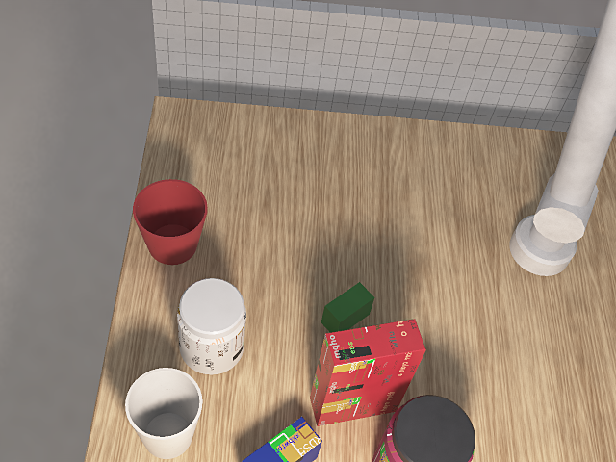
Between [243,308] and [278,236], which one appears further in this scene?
[278,236]

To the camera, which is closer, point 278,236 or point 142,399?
point 142,399

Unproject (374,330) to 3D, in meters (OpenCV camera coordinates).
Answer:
(0.068, 0.101, 0.828)

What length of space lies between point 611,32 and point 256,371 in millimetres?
533

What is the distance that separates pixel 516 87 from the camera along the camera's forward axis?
1.289 metres

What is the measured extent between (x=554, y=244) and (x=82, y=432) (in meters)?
1.044

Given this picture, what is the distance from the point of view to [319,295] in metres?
1.034

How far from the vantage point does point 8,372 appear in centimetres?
169.0

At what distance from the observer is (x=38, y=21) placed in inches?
90.64

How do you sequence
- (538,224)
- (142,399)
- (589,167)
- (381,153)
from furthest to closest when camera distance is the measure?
(381,153) > (538,224) > (589,167) > (142,399)

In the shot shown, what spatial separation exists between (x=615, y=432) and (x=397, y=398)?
0.270 meters

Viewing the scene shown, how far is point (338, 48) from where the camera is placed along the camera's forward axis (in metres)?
1.233

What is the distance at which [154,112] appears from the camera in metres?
1.184

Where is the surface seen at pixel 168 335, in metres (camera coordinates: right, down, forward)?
(-0.169, 0.127, 0.980)

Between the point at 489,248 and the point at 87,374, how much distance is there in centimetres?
97.4

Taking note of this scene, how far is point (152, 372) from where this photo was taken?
85.3cm

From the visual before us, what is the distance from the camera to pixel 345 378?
835 millimetres
